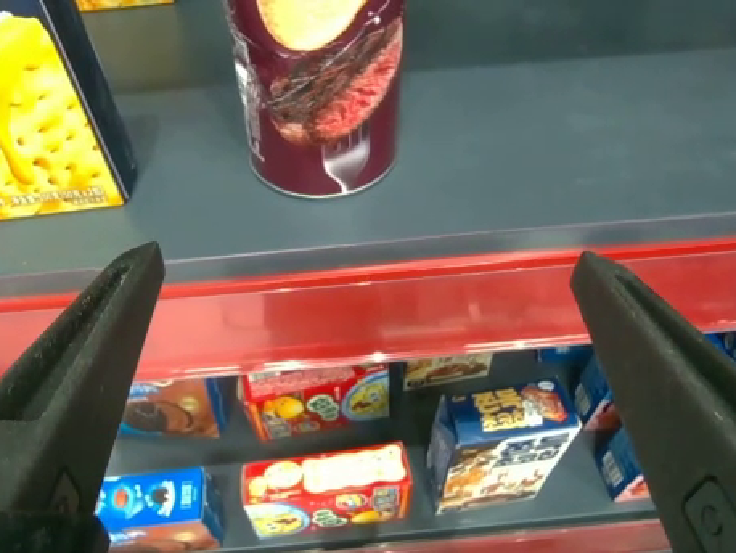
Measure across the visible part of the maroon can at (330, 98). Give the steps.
Real size ≈ 6.0 cm
Edges: (241, 98), (397, 98)
Size in pixels = 397 − 241 = 156 px
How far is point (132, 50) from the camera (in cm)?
31.1
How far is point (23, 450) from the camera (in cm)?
7.3
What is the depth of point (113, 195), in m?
0.218
